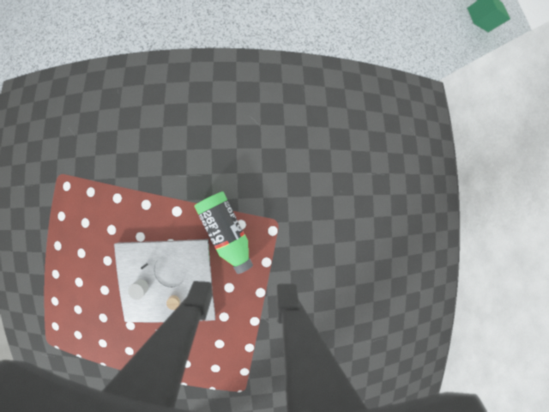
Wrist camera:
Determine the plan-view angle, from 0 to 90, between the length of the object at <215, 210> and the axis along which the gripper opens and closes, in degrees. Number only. 62
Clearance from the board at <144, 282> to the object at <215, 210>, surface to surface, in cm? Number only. 0.7
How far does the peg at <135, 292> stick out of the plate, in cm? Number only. 3.3
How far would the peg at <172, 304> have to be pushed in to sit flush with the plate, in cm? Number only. 1.5
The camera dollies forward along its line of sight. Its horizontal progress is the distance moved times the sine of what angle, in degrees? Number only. 12
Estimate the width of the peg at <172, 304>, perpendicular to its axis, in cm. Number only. 2.1
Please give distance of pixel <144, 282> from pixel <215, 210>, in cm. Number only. 16.9
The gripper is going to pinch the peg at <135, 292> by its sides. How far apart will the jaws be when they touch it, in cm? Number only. 2.6
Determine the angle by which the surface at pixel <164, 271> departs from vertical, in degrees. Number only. 90
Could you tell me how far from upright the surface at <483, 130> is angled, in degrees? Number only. 0
